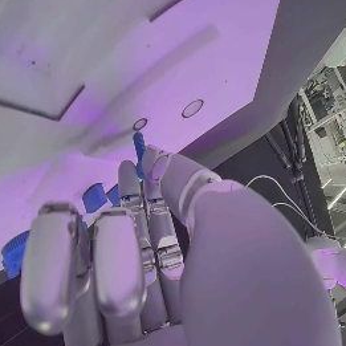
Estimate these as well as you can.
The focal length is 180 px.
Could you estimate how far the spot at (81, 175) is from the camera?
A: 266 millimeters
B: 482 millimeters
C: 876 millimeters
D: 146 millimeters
D
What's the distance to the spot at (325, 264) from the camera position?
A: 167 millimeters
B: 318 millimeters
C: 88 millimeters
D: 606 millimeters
B
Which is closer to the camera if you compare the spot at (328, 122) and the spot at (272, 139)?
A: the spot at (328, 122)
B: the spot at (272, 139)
B
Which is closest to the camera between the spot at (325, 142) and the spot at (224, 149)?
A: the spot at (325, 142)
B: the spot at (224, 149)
B
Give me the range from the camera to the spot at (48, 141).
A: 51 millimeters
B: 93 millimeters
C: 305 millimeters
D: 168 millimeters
B
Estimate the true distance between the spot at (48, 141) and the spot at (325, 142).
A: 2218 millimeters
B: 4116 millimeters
B
